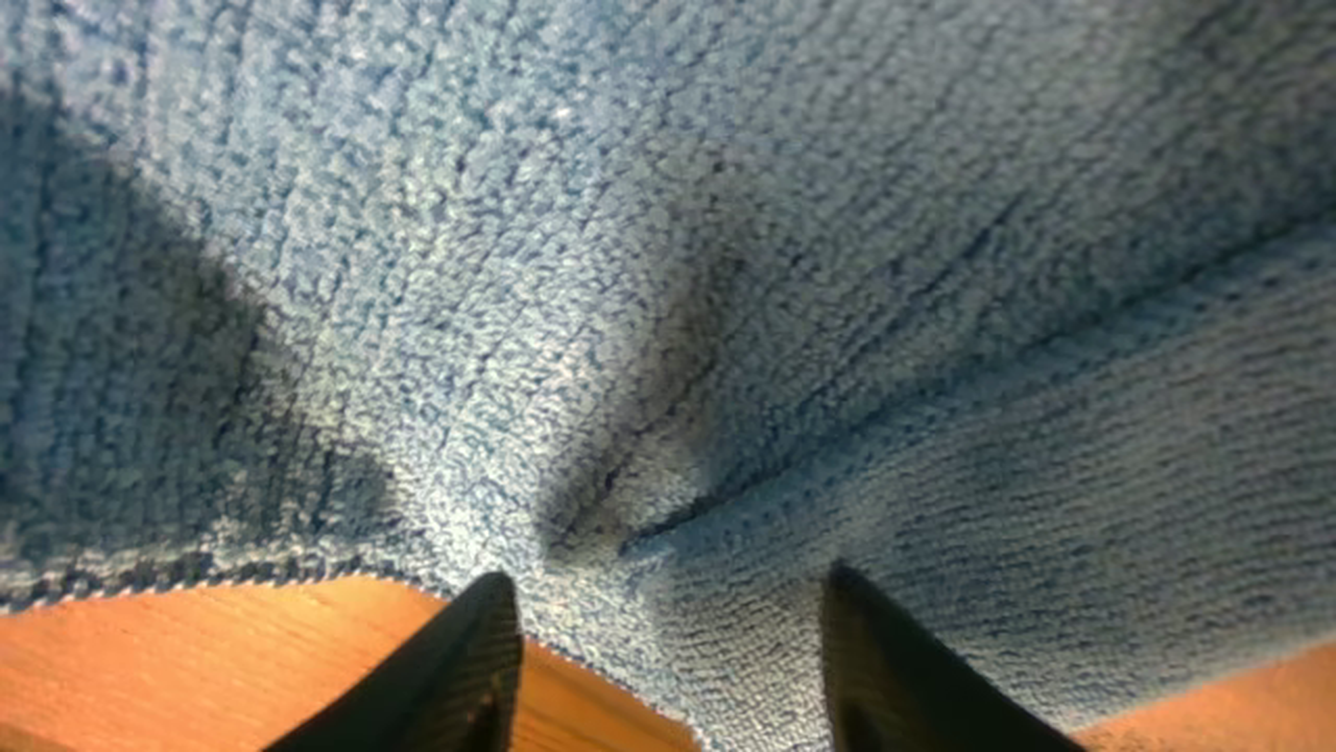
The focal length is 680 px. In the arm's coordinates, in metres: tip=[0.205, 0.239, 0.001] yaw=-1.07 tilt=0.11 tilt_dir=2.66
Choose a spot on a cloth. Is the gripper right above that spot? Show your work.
Cloth: pixel (641, 303)
Going straight down, the gripper lands at: (667, 564)
Offset right in the image ≈ -0.004 m
Offset up in the image ≈ 0.043 m
Image right, in the arm's axes = (cos(yaw), sin(yaw)) = (cos(-1.07), sin(-1.07)) = (0.480, -0.877)
Image up, in the arm's axes = (-sin(yaw), cos(yaw)) = (0.877, 0.480)
Move = offset right · image right + offset up · image up = -0.004 · (0.480, -0.877) + 0.043 · (0.877, 0.480) = (0.036, 0.024) m
Goal = tip + move = (0.205, 0.239) + (0.036, 0.024) = (0.241, 0.263) m
Distance to move = √(0.036² + 0.024²) = 0.043 m
Lined up (within 0.02 m)? 0.043 ≥ 0.02, so no
